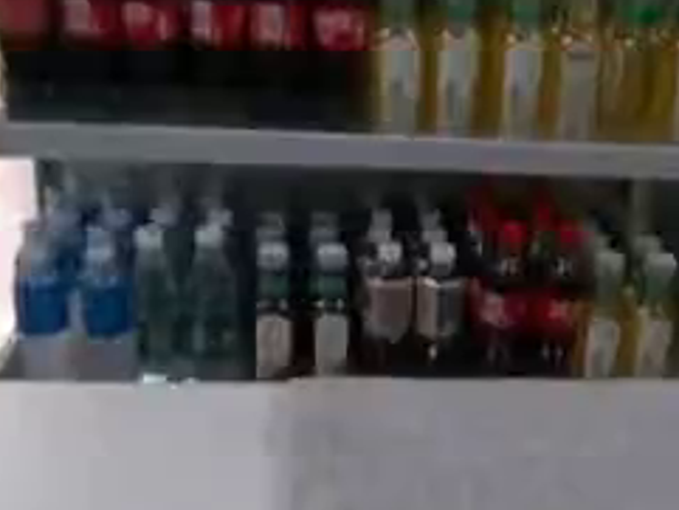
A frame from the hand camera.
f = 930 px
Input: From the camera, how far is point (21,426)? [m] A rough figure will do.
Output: 0.36 m from the camera.
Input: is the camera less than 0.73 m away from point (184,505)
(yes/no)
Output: yes
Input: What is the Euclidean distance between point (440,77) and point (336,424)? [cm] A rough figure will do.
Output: About 81 cm, straight-line.
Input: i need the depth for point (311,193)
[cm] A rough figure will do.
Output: Point (311,193) sits about 136 cm away.
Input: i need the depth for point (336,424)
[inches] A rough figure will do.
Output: Maybe 14 in.
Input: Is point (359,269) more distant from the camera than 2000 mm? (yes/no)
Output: no
